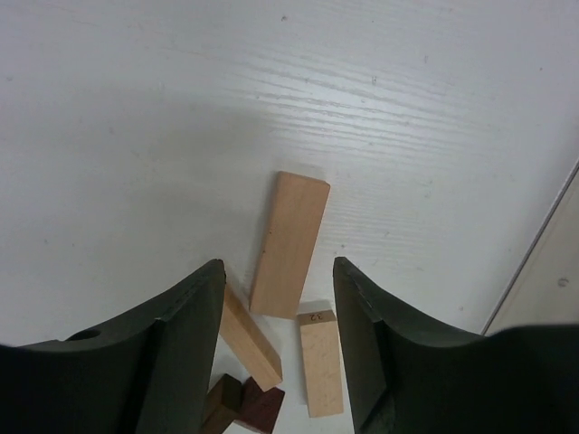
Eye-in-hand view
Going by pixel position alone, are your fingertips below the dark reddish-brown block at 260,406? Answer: no
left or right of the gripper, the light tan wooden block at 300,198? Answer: right
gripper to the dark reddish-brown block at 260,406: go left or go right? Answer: left
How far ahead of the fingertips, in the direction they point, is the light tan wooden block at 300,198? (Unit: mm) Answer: 63mm
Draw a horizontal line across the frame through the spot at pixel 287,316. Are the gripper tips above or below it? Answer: above
